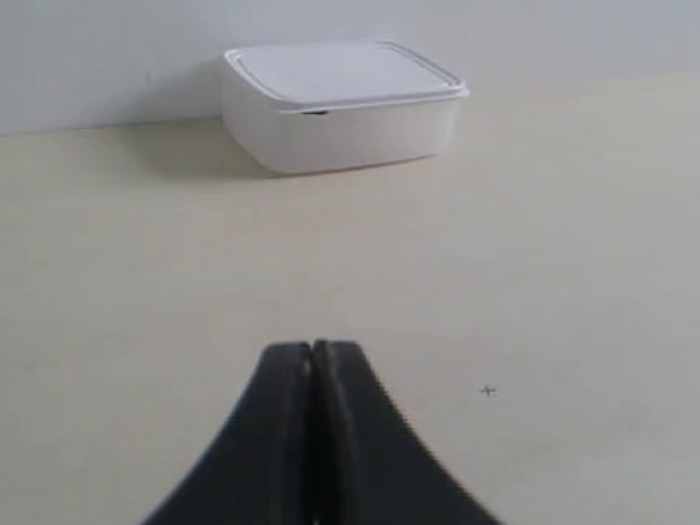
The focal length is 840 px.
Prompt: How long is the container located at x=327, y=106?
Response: About 19.3 cm, I think.

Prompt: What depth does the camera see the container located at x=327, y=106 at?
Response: Depth: 62.7 cm.

